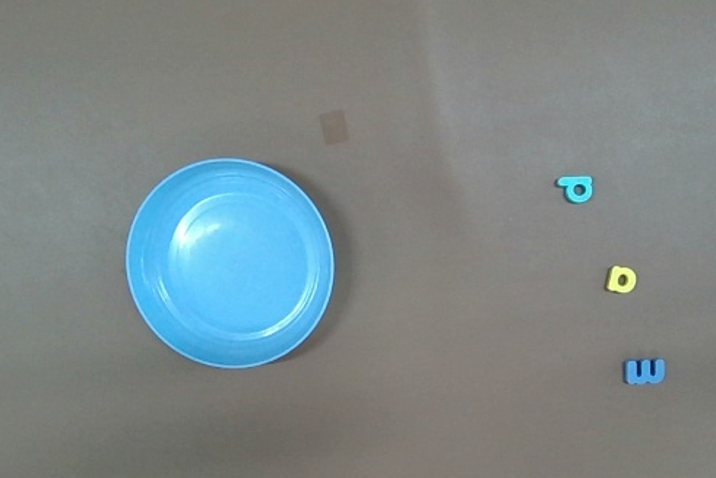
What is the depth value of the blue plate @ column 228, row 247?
Around 54.9cm.
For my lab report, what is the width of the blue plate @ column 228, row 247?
The blue plate @ column 228, row 247: about 19.7cm.
